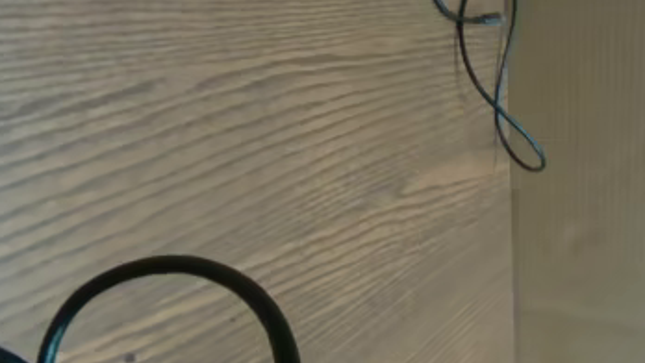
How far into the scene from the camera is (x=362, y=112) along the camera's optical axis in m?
0.486

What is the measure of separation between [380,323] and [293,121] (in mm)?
204

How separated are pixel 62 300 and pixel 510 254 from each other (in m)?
0.591

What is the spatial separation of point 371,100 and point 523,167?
1.037 feet

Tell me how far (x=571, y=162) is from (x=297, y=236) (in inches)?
16.26

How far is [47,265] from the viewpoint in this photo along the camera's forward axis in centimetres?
28.1

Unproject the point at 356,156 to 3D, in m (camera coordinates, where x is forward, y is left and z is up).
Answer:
(0.483, -0.026, 0.019)

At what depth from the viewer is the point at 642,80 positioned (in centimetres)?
64.2

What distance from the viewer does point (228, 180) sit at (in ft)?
1.225

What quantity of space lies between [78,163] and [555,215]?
23.19 inches

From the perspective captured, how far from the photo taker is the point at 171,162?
33.9 centimetres

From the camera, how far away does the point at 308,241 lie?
437 millimetres

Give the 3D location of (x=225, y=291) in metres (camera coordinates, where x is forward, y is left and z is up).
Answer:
(0.374, 0.062, -0.070)

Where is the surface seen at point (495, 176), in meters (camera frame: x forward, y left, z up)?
(0.708, -0.199, 0.004)

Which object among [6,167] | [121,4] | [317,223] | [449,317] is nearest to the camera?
[6,167]

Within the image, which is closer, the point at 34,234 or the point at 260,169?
the point at 34,234

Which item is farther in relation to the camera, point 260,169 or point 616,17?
point 616,17

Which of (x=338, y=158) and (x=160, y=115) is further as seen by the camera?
(x=338, y=158)

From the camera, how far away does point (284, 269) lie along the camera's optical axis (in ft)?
1.367

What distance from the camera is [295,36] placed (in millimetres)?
420

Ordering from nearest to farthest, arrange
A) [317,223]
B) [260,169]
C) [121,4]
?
[121,4] < [260,169] < [317,223]

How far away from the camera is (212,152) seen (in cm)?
36.3

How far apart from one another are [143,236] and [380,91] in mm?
255
